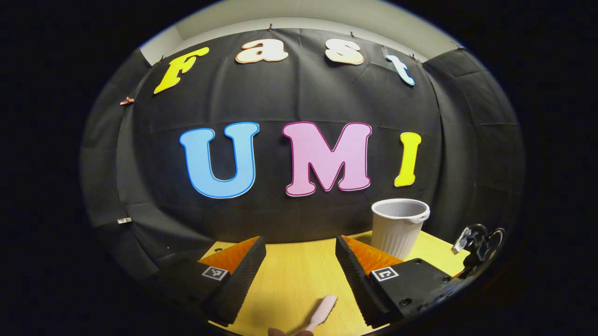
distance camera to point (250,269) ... 8.6 cm
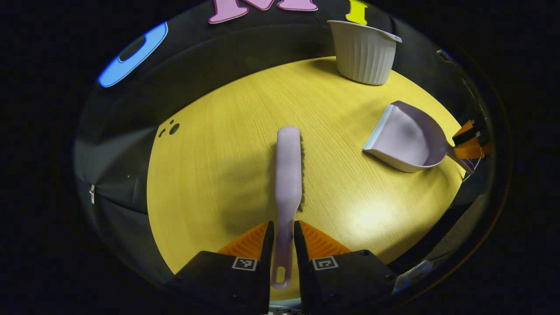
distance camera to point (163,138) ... 37.1 cm
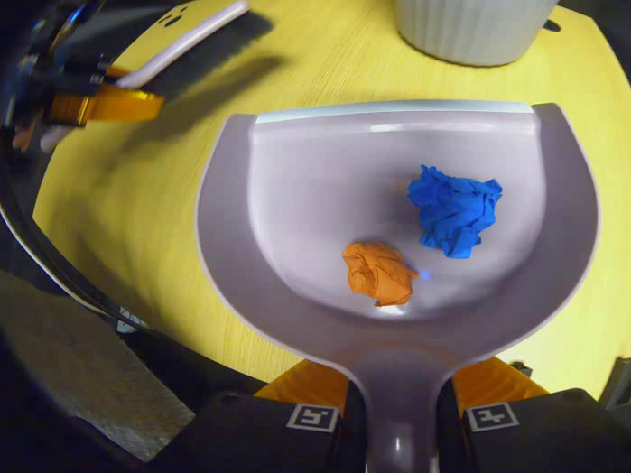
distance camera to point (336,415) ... 7.2 cm
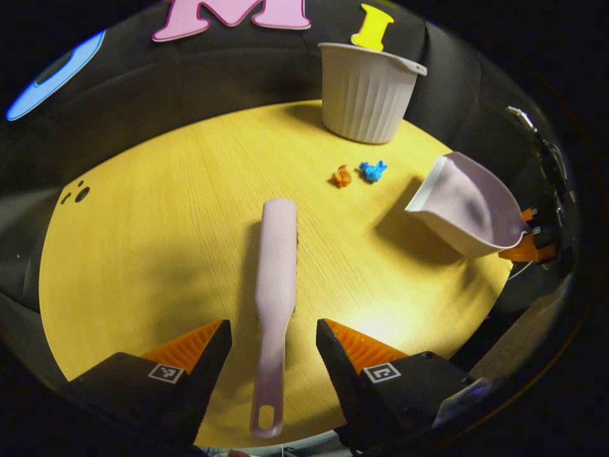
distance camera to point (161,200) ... 25.0 cm
